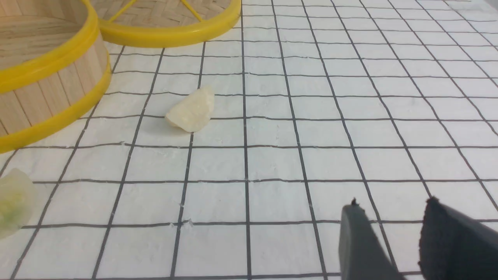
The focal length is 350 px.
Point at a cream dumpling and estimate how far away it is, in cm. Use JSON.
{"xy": [192, 110], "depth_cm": 32.1}
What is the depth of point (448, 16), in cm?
52.4
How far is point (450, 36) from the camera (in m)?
0.474
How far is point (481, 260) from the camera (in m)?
0.081
